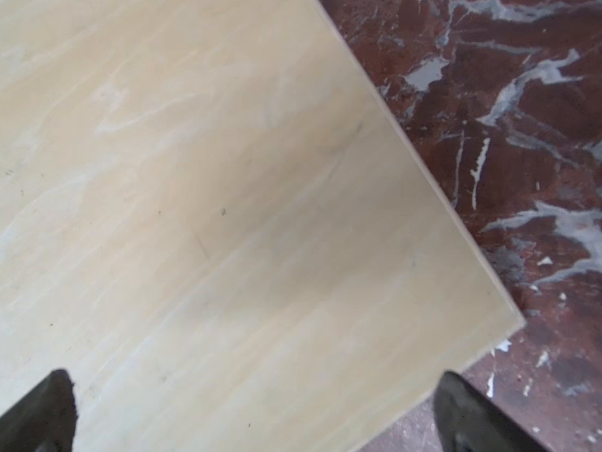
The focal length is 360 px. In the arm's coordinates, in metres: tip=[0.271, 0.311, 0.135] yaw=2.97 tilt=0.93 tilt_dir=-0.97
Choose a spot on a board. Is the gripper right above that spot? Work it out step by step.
Board: at (84, 163)
Going straight down, the gripper lands at: (420, 314)
Offset right in the image ≈ -0.109 m
Offset up in the image ≈ 0.068 m
Image right, in the arm's axes = (cos(yaw), sin(yaw)) = (cos(2.97), sin(2.97)) = (-0.985, 0.171)
Image up, in the arm's axes = (-sin(yaw), cos(yaw)) = (-0.171, -0.985)
Move = offset right · image right + offset up · image up = -0.109 · (-0.985, 0.171) + 0.068 · (-0.171, -0.985) = (0.096, -0.086) m
Target = tip + move = (0.271, 0.311) + (0.096, -0.086) = (0.367, 0.225) m
Length of the move = √(0.096² + (-0.086)²) = 0.129 m
Lined up (within 0.02 m)? 0.129 ≥ 0.02, so no
